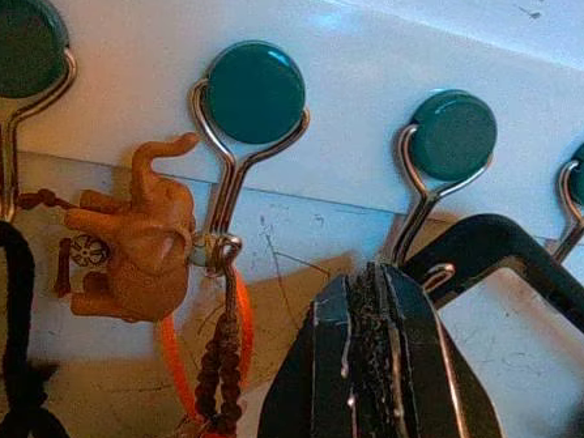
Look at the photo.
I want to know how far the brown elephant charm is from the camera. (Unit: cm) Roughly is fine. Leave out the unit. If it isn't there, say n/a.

10

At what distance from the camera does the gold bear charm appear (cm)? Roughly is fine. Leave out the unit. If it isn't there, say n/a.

n/a

